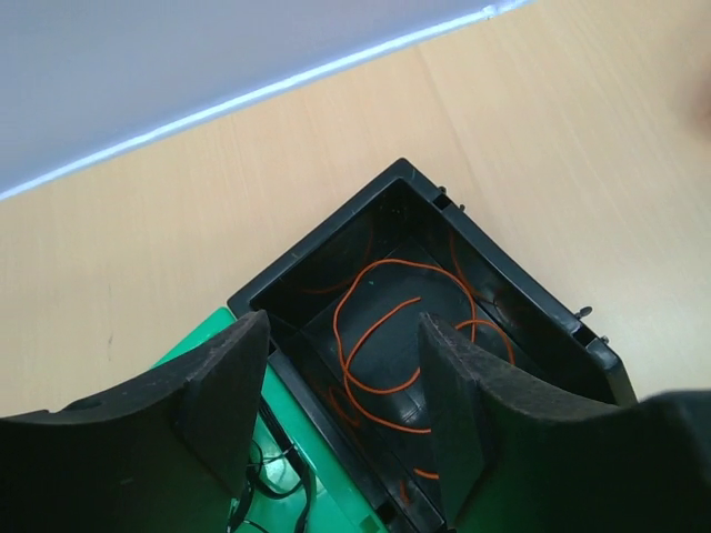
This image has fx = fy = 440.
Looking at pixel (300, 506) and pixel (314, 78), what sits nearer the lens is pixel (300, 506).
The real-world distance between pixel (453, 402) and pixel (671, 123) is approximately twenty-nine centimetres.
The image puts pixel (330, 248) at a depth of twenty-three centimetres.
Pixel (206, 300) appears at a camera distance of thirty-one centimetres.
